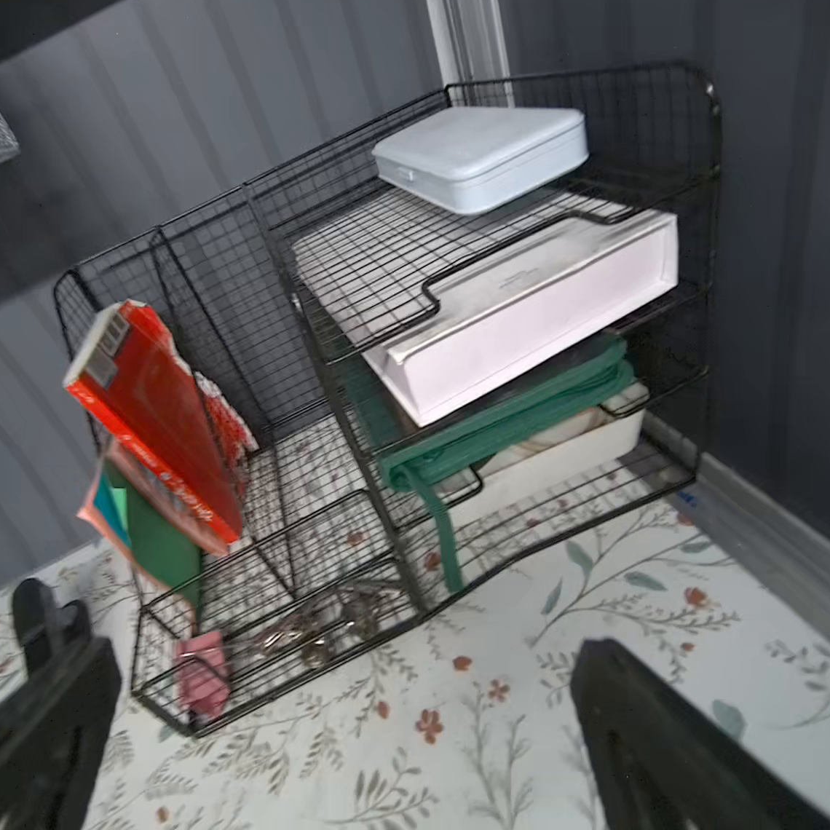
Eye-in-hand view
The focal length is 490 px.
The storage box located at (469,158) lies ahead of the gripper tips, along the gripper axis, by 0.273 m.
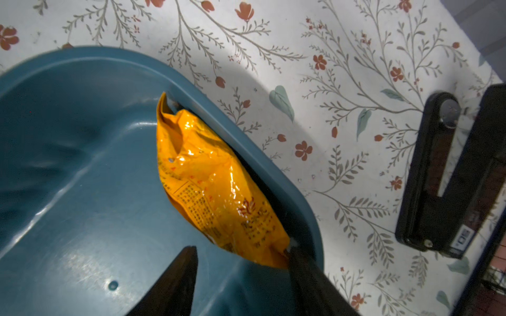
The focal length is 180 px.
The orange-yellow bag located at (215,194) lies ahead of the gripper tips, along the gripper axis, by 0.014 m.
